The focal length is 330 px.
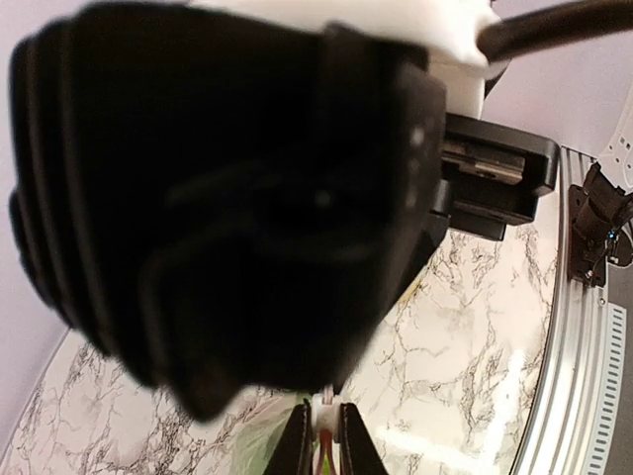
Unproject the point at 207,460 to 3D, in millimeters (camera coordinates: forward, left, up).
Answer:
(342, 145, -271)

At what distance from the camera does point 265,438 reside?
1.164 ft

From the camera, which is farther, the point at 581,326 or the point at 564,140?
the point at 564,140

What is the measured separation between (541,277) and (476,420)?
8.87 inches

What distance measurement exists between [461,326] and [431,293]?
0.199 ft

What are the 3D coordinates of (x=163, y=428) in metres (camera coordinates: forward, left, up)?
(0.370, 0.215, -0.249)

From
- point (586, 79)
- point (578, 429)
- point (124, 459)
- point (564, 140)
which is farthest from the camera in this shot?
point (564, 140)

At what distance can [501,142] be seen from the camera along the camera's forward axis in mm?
74

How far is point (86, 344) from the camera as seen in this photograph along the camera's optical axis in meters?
0.457

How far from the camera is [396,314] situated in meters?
0.422

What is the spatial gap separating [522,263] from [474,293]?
0.315 ft

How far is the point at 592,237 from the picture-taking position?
1.305 ft

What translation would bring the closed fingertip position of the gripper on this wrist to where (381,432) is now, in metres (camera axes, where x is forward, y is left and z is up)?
(0.247, -0.067, -0.164)

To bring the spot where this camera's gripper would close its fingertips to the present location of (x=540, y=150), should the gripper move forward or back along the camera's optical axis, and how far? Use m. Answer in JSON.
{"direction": "back", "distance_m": 0.022}

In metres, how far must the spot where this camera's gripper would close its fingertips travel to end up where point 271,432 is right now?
0.323

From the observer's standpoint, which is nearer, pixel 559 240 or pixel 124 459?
pixel 124 459

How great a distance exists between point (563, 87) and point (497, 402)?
0.541m

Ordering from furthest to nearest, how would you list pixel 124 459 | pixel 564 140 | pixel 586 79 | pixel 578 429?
pixel 564 140
pixel 586 79
pixel 124 459
pixel 578 429

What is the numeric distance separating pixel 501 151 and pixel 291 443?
91 mm

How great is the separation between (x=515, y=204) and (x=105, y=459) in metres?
0.559

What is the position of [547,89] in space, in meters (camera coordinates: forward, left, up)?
(0.476, -0.416, 0.286)

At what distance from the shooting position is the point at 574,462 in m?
0.266

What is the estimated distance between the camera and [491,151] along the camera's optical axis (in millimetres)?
78

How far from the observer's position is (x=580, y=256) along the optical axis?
0.406m

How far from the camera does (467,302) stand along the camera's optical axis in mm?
414

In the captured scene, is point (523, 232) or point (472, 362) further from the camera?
point (523, 232)

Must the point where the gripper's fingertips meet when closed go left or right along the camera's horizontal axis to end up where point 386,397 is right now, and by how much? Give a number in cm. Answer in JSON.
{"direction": "right", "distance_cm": 7.4}
